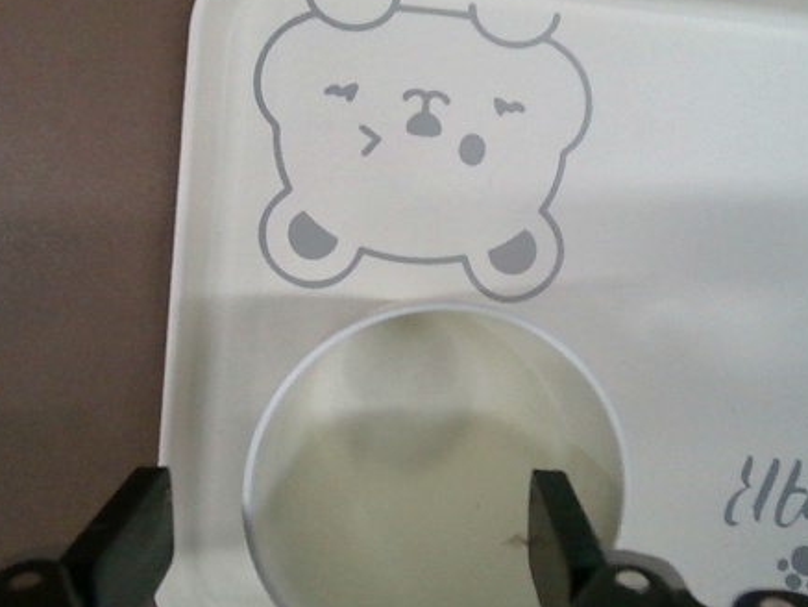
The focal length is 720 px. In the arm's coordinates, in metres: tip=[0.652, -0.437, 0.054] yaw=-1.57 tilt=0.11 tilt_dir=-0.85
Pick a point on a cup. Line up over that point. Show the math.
Cup: at (398, 446)
Where the gripper would land: (345, 448)
Offset right in the picture ≈ 0.017 m
Offset up in the picture ≈ 0.000 m
Picture right, in the arm's axes = (cos(yaw), sin(yaw)) = (cos(-1.57), sin(-1.57)) = (0.001, -1.000)
Picture up, in the arm's axes = (-sin(yaw), cos(yaw)) = (1.000, 0.001)
Move = offset right × picture right + offset up × picture up = 0.017 × (0.001, -1.000) + 0.000 × (1.000, 0.001) = (0.000, -0.017) m
Goal = tip + move = (0.652, -0.437) + (0.000, -0.017) = (0.652, -0.454) m
Distance to move = √(0.000² + (-0.017)²) = 0.017 m
Lined up before the move (within 0.02 m)? 0.017 < 0.02, so yes
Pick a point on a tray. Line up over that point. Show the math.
Tray: at (714, 187)
Where the gripper would land: (345, 448)
Offset right in the picture ≈ 0.120 m
Offset up in the picture ≈ 0.078 m
Picture right, in the arm's axes = (cos(yaw), sin(yaw)) = (cos(-1.57), sin(-1.57)) = (0.001, -1.000)
Picture up, in the arm's axes = (-sin(yaw), cos(yaw)) = (1.000, 0.001)
Move = offset right × picture right + offset up × picture up = 0.120 × (0.001, -1.000) + 0.078 × (1.000, 0.001) = (0.078, -0.120) m
Goal = tip + move = (0.652, -0.437) + (0.078, -0.120) = (0.730, -0.557) m
Distance to move = √(0.078² + (-0.120)²) = 0.143 m
Lined up before the move (within 0.02 m)? 0.143 ≥ 0.02, so no
